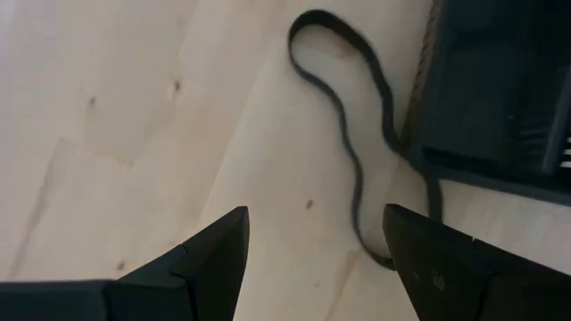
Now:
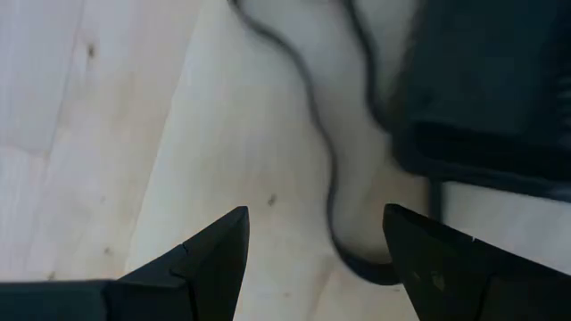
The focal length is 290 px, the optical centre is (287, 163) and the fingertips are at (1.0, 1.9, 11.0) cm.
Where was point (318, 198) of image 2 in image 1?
[345, 203]
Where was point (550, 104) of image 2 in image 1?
[514, 137]
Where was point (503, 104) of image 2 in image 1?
[482, 135]
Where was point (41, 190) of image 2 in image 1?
[123, 190]
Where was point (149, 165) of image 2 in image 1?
[213, 174]
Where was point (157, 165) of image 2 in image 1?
[219, 174]
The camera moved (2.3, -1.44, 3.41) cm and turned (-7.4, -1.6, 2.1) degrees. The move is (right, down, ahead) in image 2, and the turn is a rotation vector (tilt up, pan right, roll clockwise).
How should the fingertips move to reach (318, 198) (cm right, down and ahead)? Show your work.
Same point in image 1: (345, 203)
Lens distortion: small
Without the rotation = (345, 203) rotated by (7.4, 1.6, -2.1) degrees = (354, 163)
Shift in x = 354 - 318 = 36 px
Pixels from centre = 354 - 287 = 67 px
Depth = (focal length * move right - pixels from centre * move ahead) / shift = (290 * 2.3 - 67 * 3.41) / 36 = (667 - 228.47) / 36 = 438.53 / 36 = 12.2 cm
Right of the camera = (x - centre x) * depth / focal length = (318 - 287) * 12.2 / 290 = 1.3 cm
Down from the camera = (y - centre y) * depth / focal length = (198 - 163) * 12.2 / 290 = 1.5 cm
Offset = (right, down, depth) - fingertips = (1.3, 1.5, 12.2) - (1.0, 1.9, 11.0) = (0.3, -0.4, 1.2) cm
Would the fingertips close on that exact spot? maybe
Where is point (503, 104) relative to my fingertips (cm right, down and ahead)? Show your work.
Same point in image 1: (482, 135)
Lens distortion: small
Without the rotation = (482, 135) rotated by (7.4, 1.6, -2.1) degrees = (497, 88)
Shift in y = 88 - 104 = -16 px
Pixels from centre = 88 - 163 = -75 px
Depth = (focal length * move down - pixels from centre * move ahead) / shift = (290 * (-1.44) - (-75) * 3.41) / (-16) = (-417.6 - (-255.75)) / (-16) = -161.85 / (-16) = 10.1 cm
Right of the camera = (x - centre x) * depth / focal length = (503 - 287) * 10.1 / 290 = 7.5 cm
Down from the camera = (y - centre y) * depth / focal length = (104 - 163) * 10.1 / 290 = -2.1 cm
Offset = (right, down, depth) - fingertips = (7.5, -2.1, 10.1) - (1.0, 1.9, 11.0) = (6.5, -4.0, -0.9) cm
Would the fingertips close on that exact spot? no
